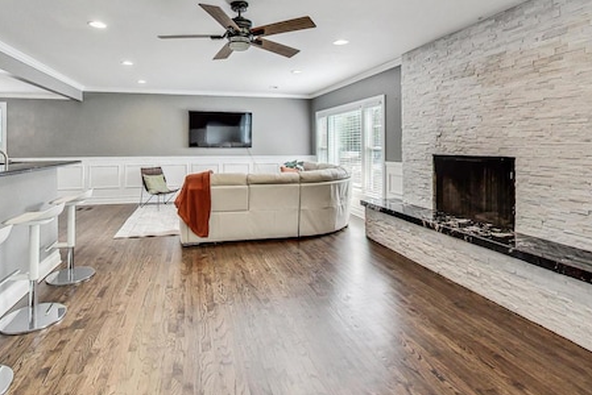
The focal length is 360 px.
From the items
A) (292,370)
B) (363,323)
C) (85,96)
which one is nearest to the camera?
(292,370)

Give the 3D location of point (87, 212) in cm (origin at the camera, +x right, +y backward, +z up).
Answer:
(-400, -654, -29)

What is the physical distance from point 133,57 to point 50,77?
6.32ft

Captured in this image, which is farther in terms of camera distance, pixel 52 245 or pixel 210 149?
pixel 210 149

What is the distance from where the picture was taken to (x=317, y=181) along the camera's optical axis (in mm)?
4987

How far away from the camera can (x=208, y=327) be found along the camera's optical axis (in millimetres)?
2492

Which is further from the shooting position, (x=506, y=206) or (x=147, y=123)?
(x=147, y=123)

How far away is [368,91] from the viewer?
20.3 ft

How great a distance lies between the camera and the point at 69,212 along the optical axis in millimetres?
3271

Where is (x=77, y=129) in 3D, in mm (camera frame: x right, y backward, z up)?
(-4750, -7326, 1469)

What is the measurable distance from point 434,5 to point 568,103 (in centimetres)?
138

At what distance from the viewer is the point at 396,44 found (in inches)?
179

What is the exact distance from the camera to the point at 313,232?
5.06m

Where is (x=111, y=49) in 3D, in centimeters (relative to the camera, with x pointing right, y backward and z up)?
(-243, -445, 195)

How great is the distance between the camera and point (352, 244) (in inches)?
186

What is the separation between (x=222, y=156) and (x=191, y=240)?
13.5ft

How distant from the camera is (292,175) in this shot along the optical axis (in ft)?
15.8

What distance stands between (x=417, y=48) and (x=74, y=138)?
690 cm

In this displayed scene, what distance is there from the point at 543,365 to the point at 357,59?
4.32 metres

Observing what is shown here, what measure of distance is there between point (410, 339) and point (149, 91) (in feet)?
23.7

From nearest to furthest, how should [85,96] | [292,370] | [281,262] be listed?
[292,370] → [281,262] → [85,96]

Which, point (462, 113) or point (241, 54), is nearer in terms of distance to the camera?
point (462, 113)

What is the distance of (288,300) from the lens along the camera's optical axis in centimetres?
296
